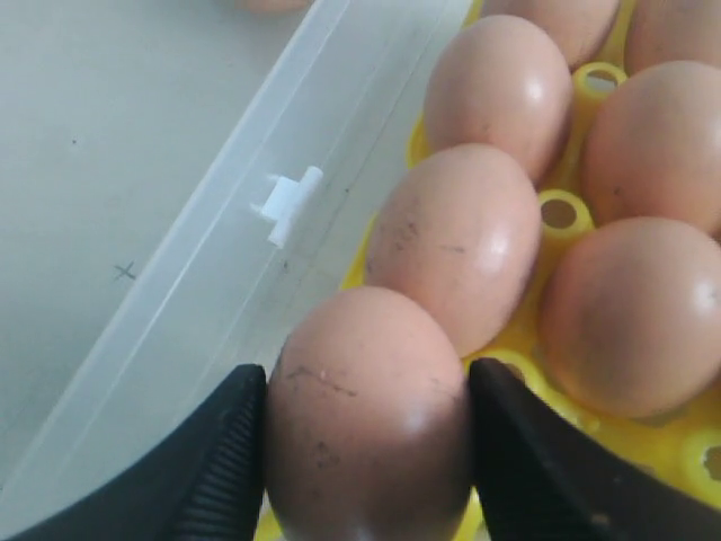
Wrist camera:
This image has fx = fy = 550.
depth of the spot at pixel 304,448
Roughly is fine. approx. 9 centimetres
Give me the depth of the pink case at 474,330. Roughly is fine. not in the image
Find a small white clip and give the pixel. 288,203
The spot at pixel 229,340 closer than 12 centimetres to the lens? no
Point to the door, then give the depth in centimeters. not in this picture
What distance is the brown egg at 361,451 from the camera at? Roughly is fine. approx. 9 centimetres
